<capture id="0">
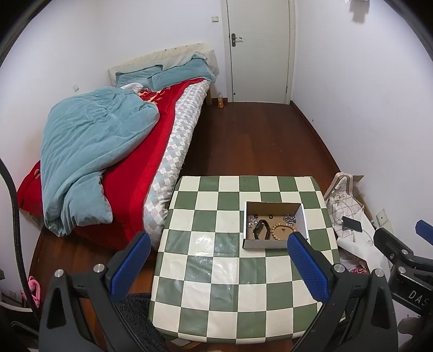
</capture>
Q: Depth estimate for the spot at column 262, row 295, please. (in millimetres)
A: 364
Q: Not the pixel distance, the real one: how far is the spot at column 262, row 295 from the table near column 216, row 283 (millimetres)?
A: 130
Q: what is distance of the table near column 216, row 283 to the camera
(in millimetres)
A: 398
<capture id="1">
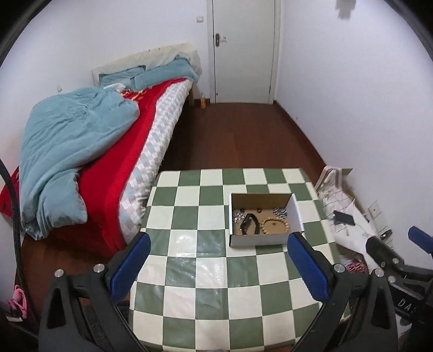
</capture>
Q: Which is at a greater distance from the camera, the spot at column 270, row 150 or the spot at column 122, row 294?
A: spot at column 270, row 150
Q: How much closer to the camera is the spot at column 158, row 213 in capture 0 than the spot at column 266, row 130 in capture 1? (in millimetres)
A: 1137
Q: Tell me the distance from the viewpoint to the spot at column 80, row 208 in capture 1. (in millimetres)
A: 400
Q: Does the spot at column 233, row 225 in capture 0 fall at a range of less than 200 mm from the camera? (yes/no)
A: no
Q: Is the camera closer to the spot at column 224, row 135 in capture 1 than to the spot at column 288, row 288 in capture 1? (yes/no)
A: no
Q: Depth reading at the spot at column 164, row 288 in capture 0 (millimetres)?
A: 389
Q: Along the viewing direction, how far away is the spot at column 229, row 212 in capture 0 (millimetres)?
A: 551
